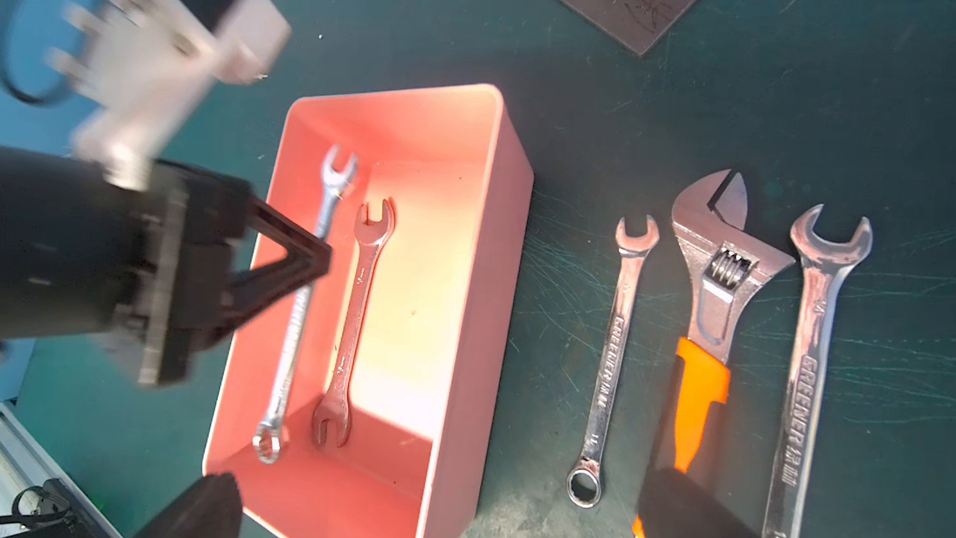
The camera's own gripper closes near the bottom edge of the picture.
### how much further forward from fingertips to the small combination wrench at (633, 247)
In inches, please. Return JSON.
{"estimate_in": 6.4}

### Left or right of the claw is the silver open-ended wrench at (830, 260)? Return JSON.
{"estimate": "right"}

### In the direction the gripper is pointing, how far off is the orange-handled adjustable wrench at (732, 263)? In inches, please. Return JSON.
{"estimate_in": 5.3}

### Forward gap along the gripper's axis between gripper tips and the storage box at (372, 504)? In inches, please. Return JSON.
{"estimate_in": 4.6}

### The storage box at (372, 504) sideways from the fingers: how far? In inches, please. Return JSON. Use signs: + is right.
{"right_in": -1.4}

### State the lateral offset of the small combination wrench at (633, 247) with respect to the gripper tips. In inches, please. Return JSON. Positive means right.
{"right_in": 4.5}

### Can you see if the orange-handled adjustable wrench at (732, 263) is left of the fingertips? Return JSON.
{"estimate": false}

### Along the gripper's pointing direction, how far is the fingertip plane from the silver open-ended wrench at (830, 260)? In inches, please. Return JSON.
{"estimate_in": 4.7}

